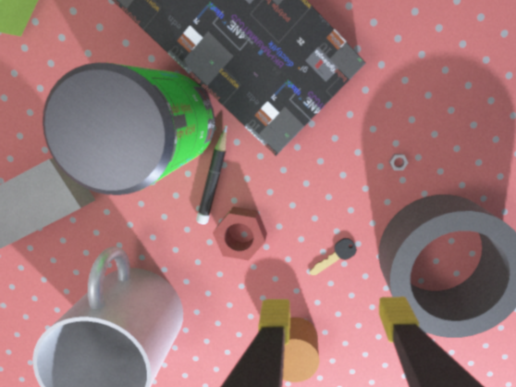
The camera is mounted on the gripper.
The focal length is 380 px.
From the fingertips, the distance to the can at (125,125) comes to 152 mm.
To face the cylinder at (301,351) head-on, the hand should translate 10 mm left and 143 mm down.
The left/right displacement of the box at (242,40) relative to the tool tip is 53 mm left.
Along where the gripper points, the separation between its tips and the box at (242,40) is 169 mm.
